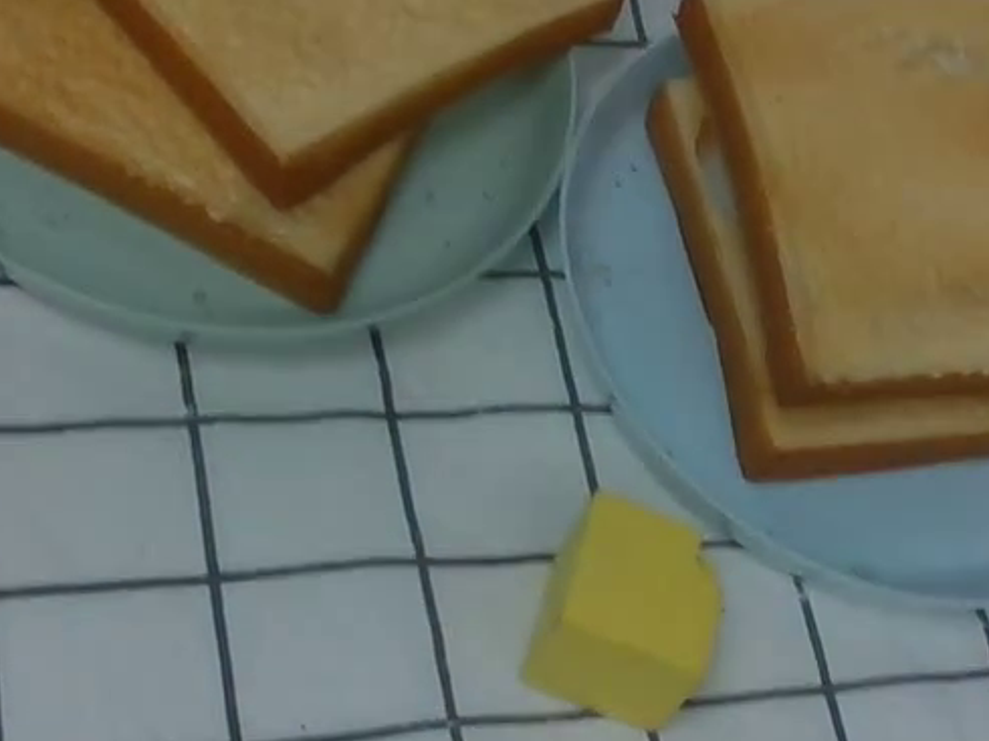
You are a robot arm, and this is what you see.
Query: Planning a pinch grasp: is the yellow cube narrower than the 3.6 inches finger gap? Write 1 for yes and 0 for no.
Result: 1
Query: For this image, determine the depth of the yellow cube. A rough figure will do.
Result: Around 15 inches.
